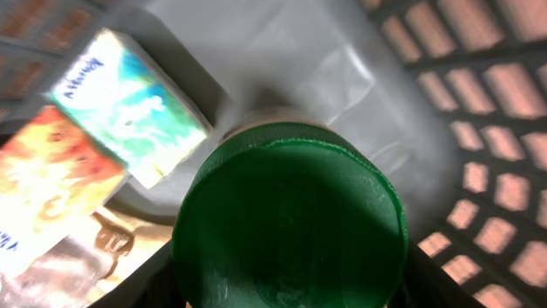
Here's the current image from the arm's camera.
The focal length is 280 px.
Camera-to-spot at [377, 31] range?
a: 236mm
b: 157mm
Answer:
b: 157mm
From where this photo was taken, how far away is the spot at [388, 34]?
a: 73mm
b: 151mm
Answer:
b: 151mm
Along the viewing direction, how far away is the spot at [58, 248]?
a: 265mm
b: 411mm
c: 110mm
d: 171mm
Answer:
d: 171mm
What distance is the spot at [330, 197] from the camera at?
a: 153mm
b: 313mm
c: 75mm
Answer:
c: 75mm
Need to know if the spot at [42, 174] is further from the camera than the spot at [177, 172].
a: No
b: Yes
Answer:
a: No
How far apart are the spot at [58, 248] and the spot at [62, 187] in real space, point to point?
a: 130mm
b: 55mm
c: 36mm
d: 85mm
Answer:
b: 55mm
Where along the depth axis is the spot at [62, 187], counting from the camera?
a: 380mm
b: 233mm
c: 142mm
d: 621mm
Answer:
c: 142mm
Can you measure the spot at [377, 31] to the spot at [42, 174]?
a: 192mm
b: 115mm
c: 322mm
d: 540mm
Answer:
a: 192mm
